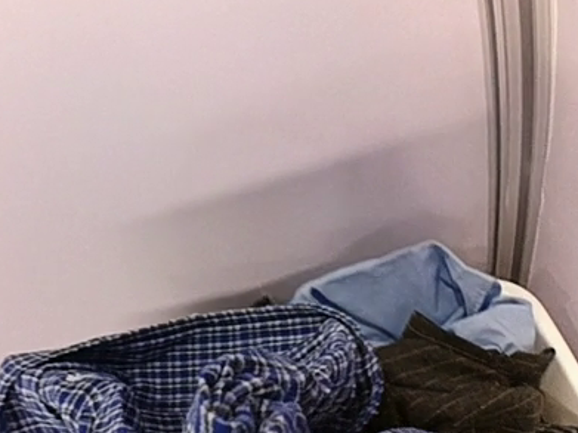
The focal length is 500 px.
what is distance of the point at [263, 259] to the camera
[m] Around 0.380m.
Measure how far the point at [231, 291] and the point at [556, 308] are from each other. [m] Around 0.272m.
Straight-line distance, the point at [55, 308] to the point at [182, 84]? [m] Around 0.239m.
Which has the larger depth value, the point at [182, 84] or the point at [274, 278]? The point at [274, 278].
Would the point at [43, 167] be farther from the viewpoint than the point at [55, 308]? (yes/no) No.
